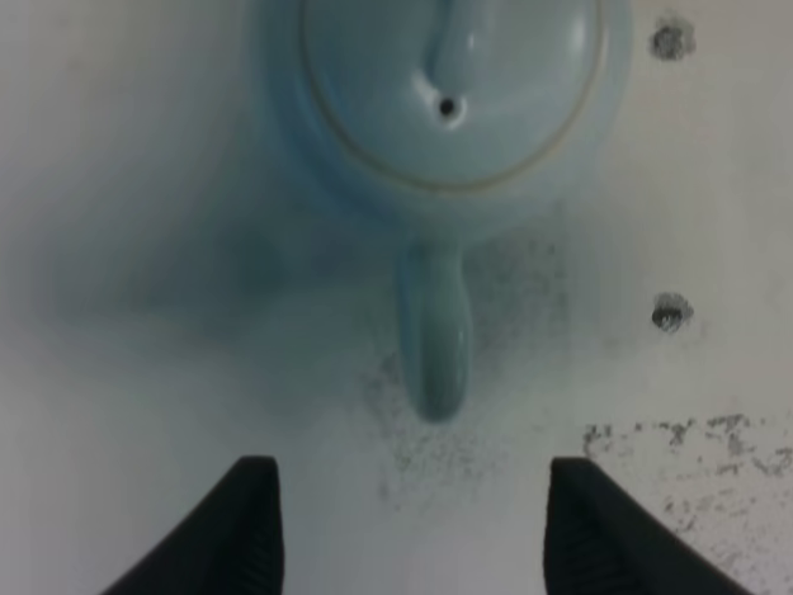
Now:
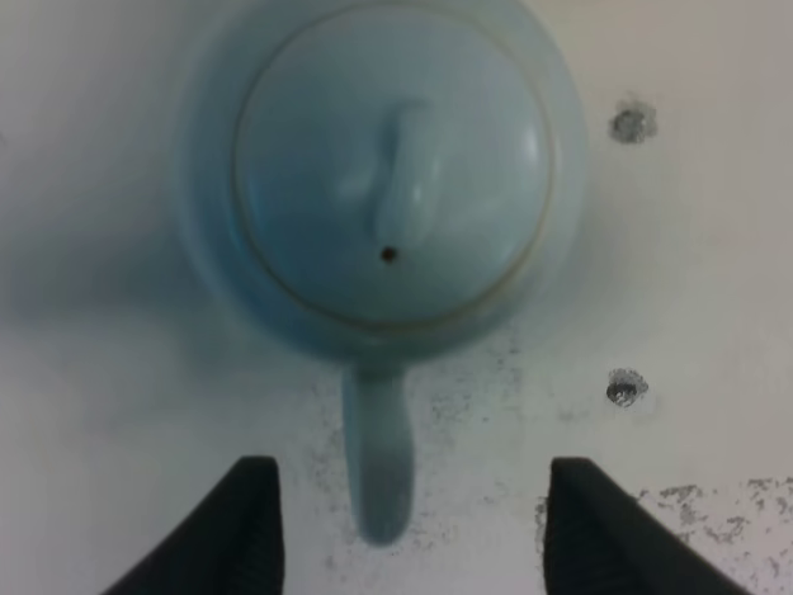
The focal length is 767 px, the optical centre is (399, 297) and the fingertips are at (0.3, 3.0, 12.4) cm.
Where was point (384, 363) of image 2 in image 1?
[439, 233]
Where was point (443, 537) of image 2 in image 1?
[492, 465]
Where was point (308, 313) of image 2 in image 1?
[369, 175]
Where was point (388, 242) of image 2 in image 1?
[446, 94]
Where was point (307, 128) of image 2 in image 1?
out of view
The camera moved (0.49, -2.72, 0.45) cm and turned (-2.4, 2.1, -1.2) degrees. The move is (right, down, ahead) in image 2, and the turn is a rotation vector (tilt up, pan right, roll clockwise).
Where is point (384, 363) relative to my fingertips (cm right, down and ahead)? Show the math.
Match in image 1: (439, 233)
Lens distortion: small
With the camera's turn undone = (439, 233) rotated by (2.4, -2.1, 1.2) degrees = (413, 201)
Disparity in y = 201 - 363 = -162 px
Pixels from centre = 201 - 297 = -96 px
Depth = (focal length * move down - pixels from centre * move ahead) / disparity = (767 * (-2.72) - (-96) * 0.45) / (-162) = (-2086.24 - (-43.2)) / (-162) = -2043.04 / (-162) = 12.6 cm
Right of the camera = (x - centre x) * depth / focal length = (384 - 399) * 12.6 / 767 = -0.2 cm
Down from the camera = (y - centre y) * depth / focal length = (363 - 297) * 12.6 / 767 = 1.1 cm
From the fingertips = (right, down, depth) - fingertips = (-0.2, 1.1, 12.6) - (0.3, 3.0, 12.4) = (-0.5, -1.9, 0.2) cm
If I closed now, would that point be between the fingertips? maybe
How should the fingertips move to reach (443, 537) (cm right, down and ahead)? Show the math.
Match in image 1: (492, 465)
Lens distortion: small
With the camera's turn undone = (492, 465) rotated by (2.4, -2.1, 1.2) degrees = (460, 433)
Disparity in y = 433 - 537 = -104 px
Pixels from centre = 433 - 297 = 136 px
Depth = (focal length * move down - pixels from centre * move ahead) / disparity = (767 * (-2.72) - 136 * 0.45) / (-104) = (-2086.24 - 61.2) / (-104) = -2147.44 / (-104) = 20.6 cm
Right of the camera = (x - centre x) * depth / focal length = (443 - 399) * 20.6 / 767 = 1.2 cm
Down from the camera = (y - centre y) * depth / focal length = (537 - 297) * 20.6 / 767 = 6.4 cm
From the fingertips = (right, down, depth) - fingertips = (1.2, 6.4, 20.6) - (0.3, 3.0, 12.4) = (0.9, 3.4, 8.2) cm
If I closed now, would that point be between the fingertips? no
